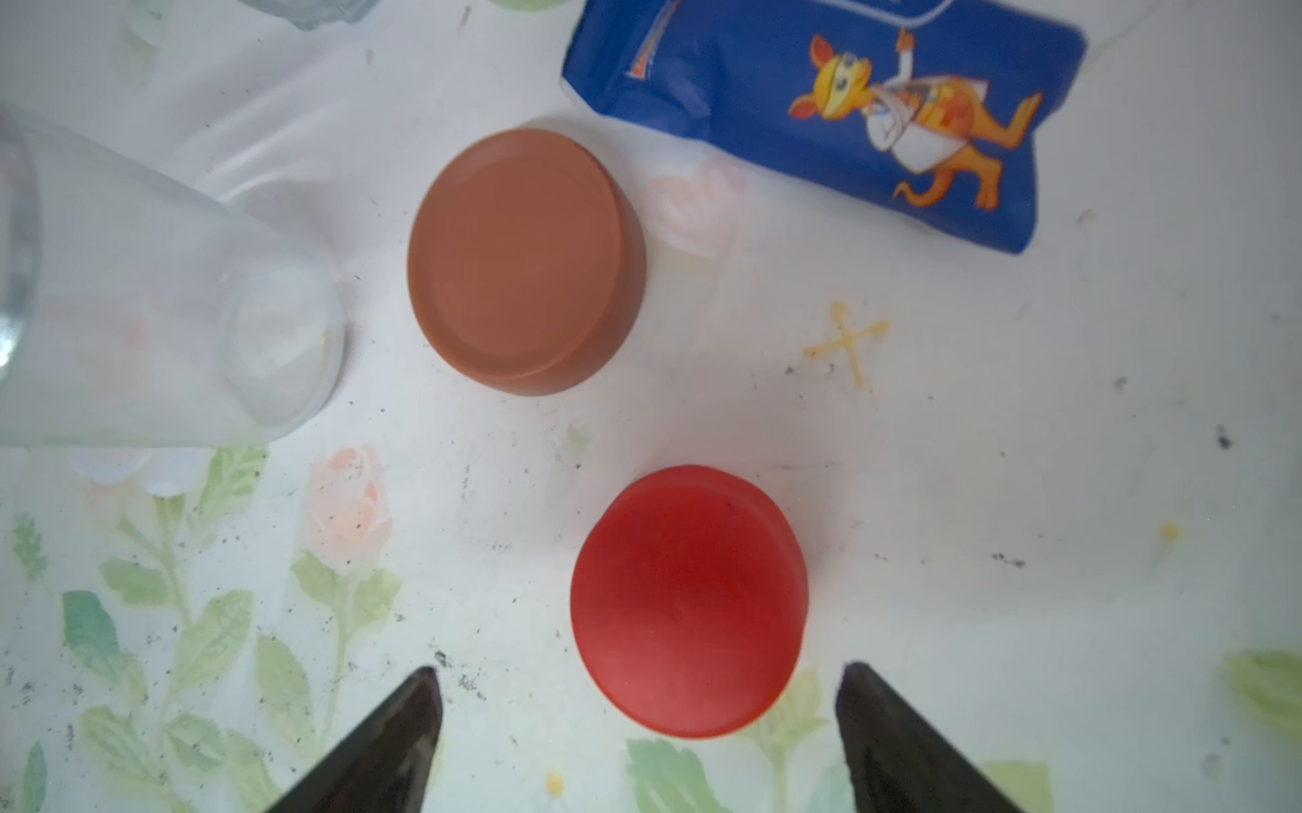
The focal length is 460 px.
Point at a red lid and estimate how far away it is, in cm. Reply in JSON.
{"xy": [689, 588], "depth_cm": 12.3}
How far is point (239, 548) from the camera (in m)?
0.199
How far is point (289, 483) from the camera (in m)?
0.193
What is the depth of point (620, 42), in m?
0.140
